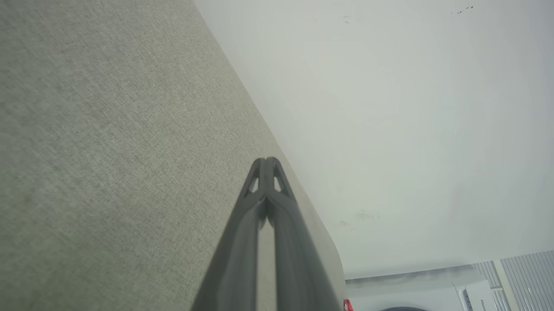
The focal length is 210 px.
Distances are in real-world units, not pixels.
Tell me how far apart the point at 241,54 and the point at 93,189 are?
53.6 cm

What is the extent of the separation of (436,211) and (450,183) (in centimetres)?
15.5

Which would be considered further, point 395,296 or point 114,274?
point 395,296

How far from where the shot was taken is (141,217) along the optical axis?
0.158 meters

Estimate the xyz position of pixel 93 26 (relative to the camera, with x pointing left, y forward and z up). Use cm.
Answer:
(15.3, 16.6, 10.0)

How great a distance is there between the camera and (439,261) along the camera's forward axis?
102.8 cm

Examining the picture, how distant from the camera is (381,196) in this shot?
0.827 meters

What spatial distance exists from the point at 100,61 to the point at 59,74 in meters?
0.034

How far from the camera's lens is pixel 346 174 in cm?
78.3

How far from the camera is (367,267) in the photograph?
3.700 feet

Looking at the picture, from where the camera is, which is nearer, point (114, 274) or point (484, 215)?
point (114, 274)

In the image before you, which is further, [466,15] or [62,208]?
[466,15]

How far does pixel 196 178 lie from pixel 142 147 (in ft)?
0.194

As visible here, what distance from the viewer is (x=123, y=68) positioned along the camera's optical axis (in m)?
0.179

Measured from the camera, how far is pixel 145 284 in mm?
148

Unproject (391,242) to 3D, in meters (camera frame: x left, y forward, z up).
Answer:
(-0.538, 0.984, -0.451)

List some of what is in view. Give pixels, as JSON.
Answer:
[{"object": "white appliance", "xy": [432, 289]}]

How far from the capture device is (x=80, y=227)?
12.5 centimetres
